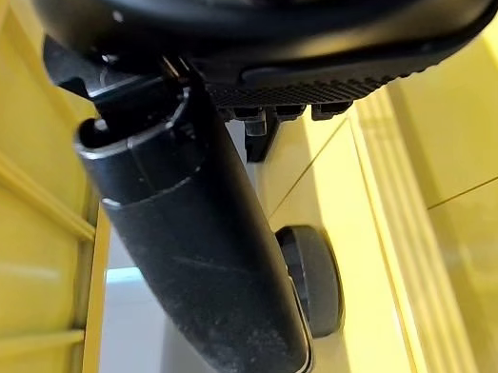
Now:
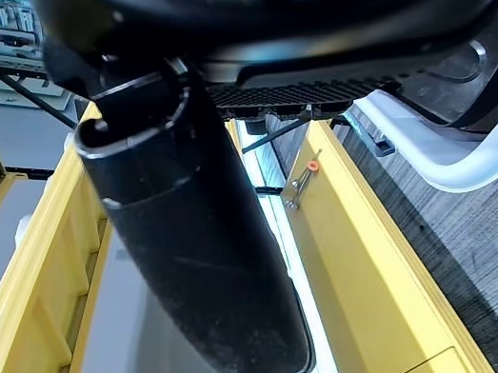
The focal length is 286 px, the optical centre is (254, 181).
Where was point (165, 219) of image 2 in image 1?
on the gripper
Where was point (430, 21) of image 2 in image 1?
on the gripper
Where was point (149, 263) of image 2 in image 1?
on the gripper
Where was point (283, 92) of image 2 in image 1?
on the gripper
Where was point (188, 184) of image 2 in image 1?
on the gripper
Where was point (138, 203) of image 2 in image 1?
on the gripper
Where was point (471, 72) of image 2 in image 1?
out of view
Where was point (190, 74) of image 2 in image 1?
on the gripper
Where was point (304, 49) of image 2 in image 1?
on the gripper
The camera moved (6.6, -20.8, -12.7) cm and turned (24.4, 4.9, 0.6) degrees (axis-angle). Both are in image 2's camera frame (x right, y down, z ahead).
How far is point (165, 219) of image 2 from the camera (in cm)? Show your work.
Match in image 1: it moves with the camera, so can't triangulate
Estimated depth ≈ 7.3 cm
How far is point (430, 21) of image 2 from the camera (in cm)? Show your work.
Match in image 1: it moves with the camera, so can't triangulate
Estimated depth ≈ 4.5 cm
